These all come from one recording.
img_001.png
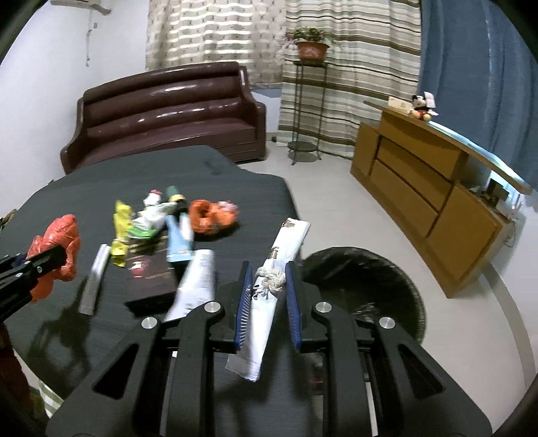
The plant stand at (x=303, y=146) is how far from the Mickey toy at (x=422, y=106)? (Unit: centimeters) roughly 109.3 cm
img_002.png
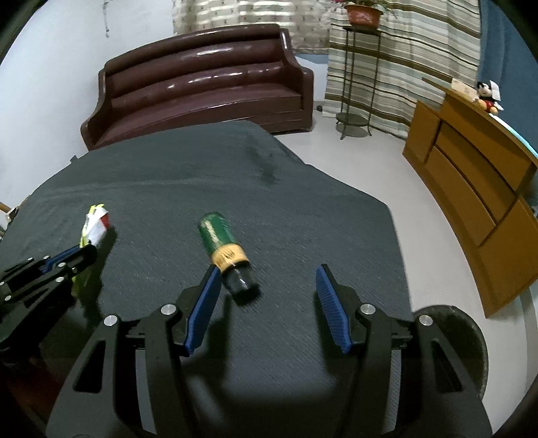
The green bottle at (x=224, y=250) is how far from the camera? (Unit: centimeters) roughly 13.1 cm
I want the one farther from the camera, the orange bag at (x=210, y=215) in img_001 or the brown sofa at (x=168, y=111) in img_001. the brown sofa
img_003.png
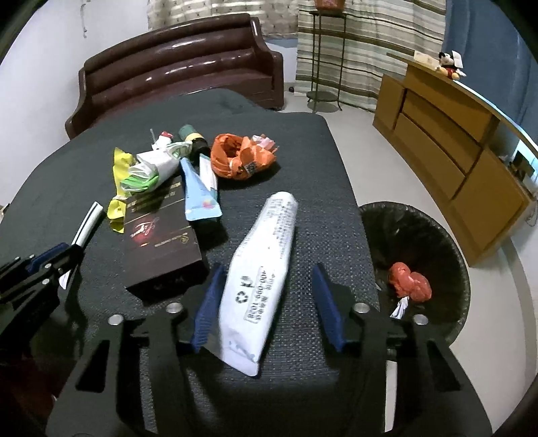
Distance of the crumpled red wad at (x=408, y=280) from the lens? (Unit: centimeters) roughly 27.1 cm
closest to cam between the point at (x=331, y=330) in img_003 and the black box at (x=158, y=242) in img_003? the point at (x=331, y=330) in img_003
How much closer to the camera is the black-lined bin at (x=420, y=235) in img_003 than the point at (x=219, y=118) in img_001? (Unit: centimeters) 147.7 cm
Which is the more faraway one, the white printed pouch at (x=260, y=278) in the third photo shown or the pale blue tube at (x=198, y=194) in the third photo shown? the pale blue tube
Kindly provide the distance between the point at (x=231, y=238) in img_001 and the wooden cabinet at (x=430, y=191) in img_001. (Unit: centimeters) roughly 103.5 cm
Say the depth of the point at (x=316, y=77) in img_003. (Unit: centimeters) roughly 148.0 cm
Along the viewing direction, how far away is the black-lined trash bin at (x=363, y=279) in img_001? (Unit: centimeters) roughly 34.4 cm
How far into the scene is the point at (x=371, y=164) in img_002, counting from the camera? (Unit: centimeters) roughly 121.3 cm
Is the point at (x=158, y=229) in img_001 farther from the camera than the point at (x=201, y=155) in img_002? no
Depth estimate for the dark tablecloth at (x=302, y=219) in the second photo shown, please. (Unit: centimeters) roughly 17.6 cm
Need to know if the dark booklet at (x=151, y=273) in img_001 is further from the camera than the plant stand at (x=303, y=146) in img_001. no
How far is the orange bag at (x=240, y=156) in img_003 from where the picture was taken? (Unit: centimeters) roughly 14.9 cm
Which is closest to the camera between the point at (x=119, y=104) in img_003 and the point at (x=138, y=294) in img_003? the point at (x=138, y=294) in img_003
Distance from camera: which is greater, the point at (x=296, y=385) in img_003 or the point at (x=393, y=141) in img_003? the point at (x=393, y=141) in img_003
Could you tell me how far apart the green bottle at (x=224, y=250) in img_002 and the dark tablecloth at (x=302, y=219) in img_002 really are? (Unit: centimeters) roughly 7.5 cm
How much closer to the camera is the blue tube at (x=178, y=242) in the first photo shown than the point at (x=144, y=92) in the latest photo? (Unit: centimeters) 110.7 cm
